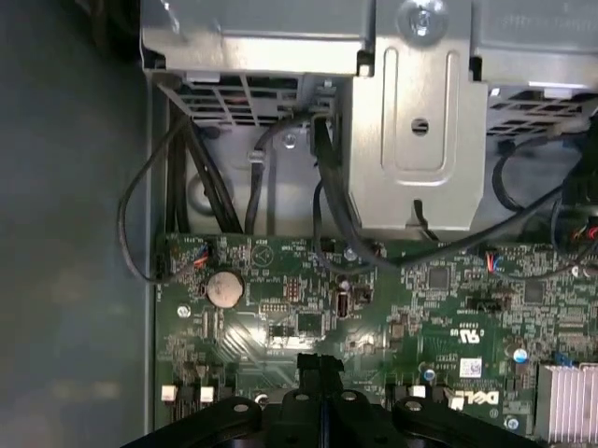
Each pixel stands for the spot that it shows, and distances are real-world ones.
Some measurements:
Q1. I want to know how far the spot at pixel 363,228 is from the spot at pixel 306,233. Round it. Don't use digits.
A1. Four inches.

Q2. What's the spatial distance between the spot at pixel 51,385 and the spot at pixel 578,418? Round it. Don't use digits.
A2. Eleven inches.

Q3. Estimate, in the real 3D scene, the distance from the spot at pixel 31,427 to the spot at pixel 568,75. Round it. Don't use digits.
A3. Nine inches.

Q4. I need to know which of the spot at pixel 31,427 and the spot at pixel 568,75 is farther from the camera.
A4. The spot at pixel 568,75.

Q5. The spot at pixel 363,228 vs the spot at pixel 578,418, which is nearer the lens?
A5. The spot at pixel 363,228.

